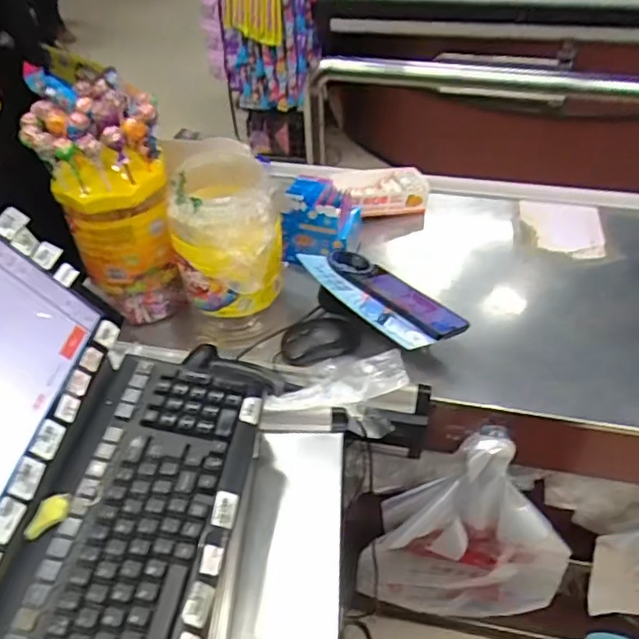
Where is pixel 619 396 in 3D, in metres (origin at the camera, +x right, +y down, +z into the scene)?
(0.379, 0.097, 0.744)

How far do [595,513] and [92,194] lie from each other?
0.983 metres

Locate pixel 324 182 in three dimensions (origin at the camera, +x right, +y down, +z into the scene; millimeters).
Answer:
(8, -233, 1003)

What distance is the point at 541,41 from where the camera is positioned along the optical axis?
5.174 feet

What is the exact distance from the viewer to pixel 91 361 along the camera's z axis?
57.8 centimetres

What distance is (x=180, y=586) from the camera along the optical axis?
0.495 m

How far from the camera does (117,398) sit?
0.614m

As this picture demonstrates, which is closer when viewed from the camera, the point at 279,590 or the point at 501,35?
the point at 279,590

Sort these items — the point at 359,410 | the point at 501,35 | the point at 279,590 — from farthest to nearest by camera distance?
1. the point at 501,35
2. the point at 359,410
3. the point at 279,590

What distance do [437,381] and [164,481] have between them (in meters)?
0.398

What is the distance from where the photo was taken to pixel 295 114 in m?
2.765

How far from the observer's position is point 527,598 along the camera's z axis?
1.112 meters

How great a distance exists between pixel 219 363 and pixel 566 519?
707 mm

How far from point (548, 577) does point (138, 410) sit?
2.731ft

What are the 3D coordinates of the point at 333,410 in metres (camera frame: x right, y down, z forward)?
(0.017, 0.115, 0.745)

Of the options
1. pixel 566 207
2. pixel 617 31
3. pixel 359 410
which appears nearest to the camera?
pixel 359 410

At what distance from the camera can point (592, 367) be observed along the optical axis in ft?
2.548

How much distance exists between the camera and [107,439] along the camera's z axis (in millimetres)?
580

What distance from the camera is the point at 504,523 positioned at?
0.907m

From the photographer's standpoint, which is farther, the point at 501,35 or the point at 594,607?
the point at 501,35

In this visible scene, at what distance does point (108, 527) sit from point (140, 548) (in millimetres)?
36

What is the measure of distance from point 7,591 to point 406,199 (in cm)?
80.6

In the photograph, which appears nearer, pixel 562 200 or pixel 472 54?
pixel 562 200
